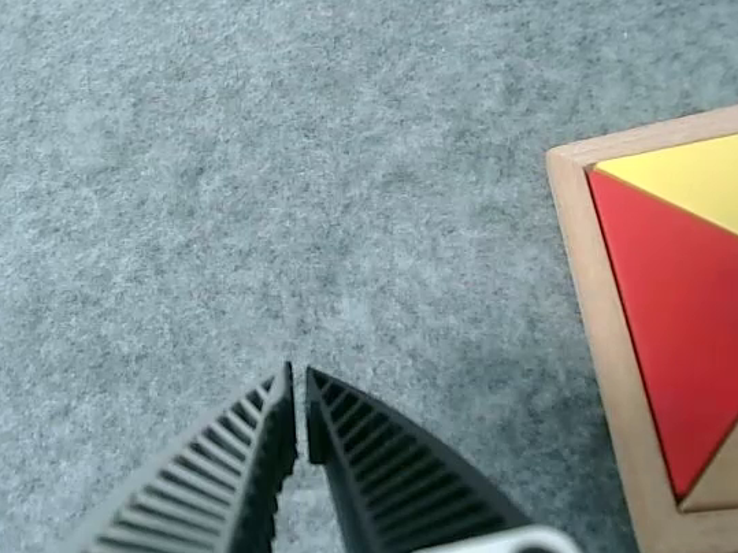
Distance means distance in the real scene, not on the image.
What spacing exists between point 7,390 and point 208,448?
171 mm

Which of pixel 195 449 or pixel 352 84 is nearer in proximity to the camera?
pixel 195 449

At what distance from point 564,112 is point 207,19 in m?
0.168

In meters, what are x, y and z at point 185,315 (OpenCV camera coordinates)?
(-0.065, 0.014, 0.217)

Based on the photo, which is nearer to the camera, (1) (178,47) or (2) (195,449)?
(2) (195,449)

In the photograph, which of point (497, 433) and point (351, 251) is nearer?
point (497, 433)

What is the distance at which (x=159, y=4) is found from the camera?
295 mm

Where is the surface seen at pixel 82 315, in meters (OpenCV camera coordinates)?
(-0.108, 0.015, 0.233)

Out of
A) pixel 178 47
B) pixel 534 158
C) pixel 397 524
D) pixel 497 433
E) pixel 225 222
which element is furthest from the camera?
pixel 178 47

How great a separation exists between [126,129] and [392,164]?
0.414 ft

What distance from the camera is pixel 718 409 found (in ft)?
0.482

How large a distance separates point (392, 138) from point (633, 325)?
10.4 centimetres

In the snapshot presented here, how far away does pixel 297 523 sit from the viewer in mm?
175

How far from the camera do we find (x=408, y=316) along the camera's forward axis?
190mm

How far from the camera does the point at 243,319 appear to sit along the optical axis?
209 mm

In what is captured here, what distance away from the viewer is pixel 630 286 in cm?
16.5

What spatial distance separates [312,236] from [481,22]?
100 mm

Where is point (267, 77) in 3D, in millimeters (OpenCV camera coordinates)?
(-41, -81, 252)

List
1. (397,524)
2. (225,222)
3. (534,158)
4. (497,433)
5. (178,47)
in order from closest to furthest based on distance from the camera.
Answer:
(397,524), (497,433), (534,158), (225,222), (178,47)

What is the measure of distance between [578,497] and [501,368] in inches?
1.50

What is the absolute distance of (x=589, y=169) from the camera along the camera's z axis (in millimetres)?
187

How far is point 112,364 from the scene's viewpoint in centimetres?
21.9

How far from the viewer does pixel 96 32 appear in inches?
11.90
